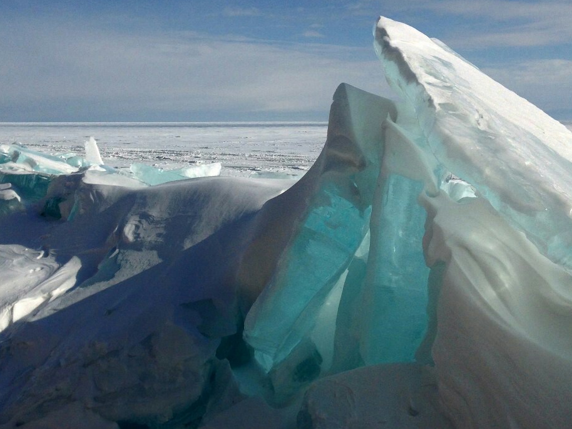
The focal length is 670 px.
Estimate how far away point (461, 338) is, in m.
2.210
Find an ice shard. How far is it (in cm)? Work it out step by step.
Location: (320, 242)
Edges: (275, 397), (368, 95)
Span in the image = √((368 − 275)² + (397 − 95)²) = 316 px
Physical span ≈ 130.8 cm
Depth = focal length × physical span / span in the image = 670 × 130.8 / 316 = 277.3 cm
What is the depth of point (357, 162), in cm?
276.8
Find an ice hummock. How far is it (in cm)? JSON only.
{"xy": [537, 174], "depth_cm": 230.7}
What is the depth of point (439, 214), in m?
2.462
